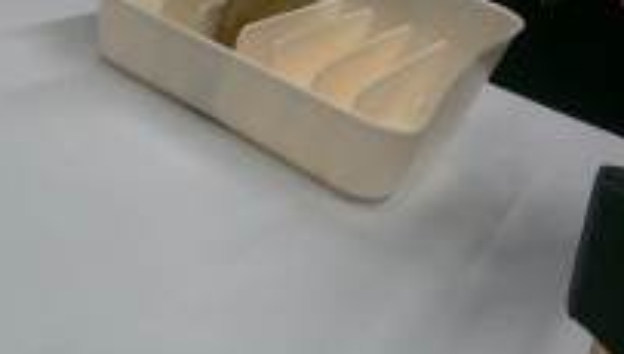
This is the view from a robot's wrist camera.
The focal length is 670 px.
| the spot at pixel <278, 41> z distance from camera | 36.9 cm |
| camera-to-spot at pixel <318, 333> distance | 27.7 cm |
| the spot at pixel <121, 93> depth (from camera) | 39.3 cm |
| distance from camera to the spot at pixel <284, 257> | 31.1 cm |
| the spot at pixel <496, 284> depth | 34.5 cm |
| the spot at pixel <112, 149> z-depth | 34.1 cm |
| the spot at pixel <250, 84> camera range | 36.1 cm |
